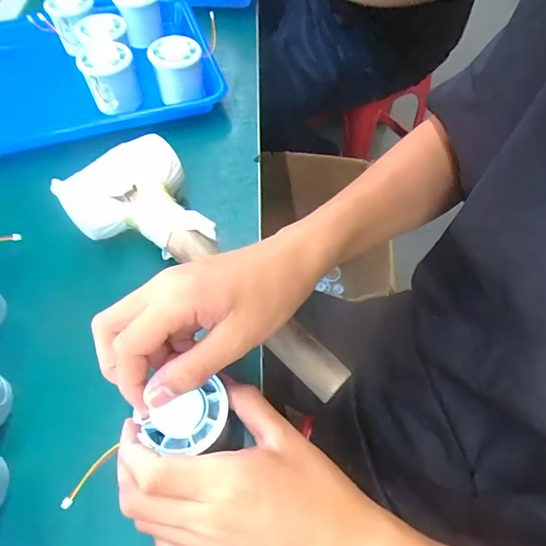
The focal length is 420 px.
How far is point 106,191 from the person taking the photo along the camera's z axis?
0.34 metres

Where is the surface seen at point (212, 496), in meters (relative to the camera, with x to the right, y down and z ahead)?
(-0.031, 0.117, 0.216)

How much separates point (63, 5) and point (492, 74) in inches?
20.33

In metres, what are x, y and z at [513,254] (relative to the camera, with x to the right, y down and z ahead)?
(0.159, -0.012, 0.274)

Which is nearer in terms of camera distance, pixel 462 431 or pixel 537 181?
pixel 537 181

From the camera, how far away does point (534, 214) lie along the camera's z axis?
25.0 cm

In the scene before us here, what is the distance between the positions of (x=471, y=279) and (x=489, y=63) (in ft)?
0.49

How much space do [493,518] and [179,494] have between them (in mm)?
246

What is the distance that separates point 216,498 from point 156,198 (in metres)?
0.24

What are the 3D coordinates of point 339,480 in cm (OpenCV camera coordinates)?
(3.8, 12.0, 24.0)

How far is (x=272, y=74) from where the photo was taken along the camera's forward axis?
32.66 inches

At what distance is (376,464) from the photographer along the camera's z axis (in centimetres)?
42.4

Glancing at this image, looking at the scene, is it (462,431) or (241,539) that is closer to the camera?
(241,539)

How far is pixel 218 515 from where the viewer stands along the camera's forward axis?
21.8 centimetres

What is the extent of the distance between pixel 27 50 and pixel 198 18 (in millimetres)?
237

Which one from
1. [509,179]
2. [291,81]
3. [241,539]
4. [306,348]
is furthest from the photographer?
[291,81]

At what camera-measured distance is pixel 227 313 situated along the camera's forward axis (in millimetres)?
237

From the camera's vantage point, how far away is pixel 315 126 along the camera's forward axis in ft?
3.46

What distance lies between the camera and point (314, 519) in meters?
0.22

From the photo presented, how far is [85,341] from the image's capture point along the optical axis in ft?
1.20

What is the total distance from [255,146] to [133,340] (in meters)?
0.28

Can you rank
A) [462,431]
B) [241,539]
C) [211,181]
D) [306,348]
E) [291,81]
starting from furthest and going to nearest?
[291,81]
[211,181]
[462,431]
[306,348]
[241,539]

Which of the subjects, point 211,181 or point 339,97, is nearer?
point 211,181
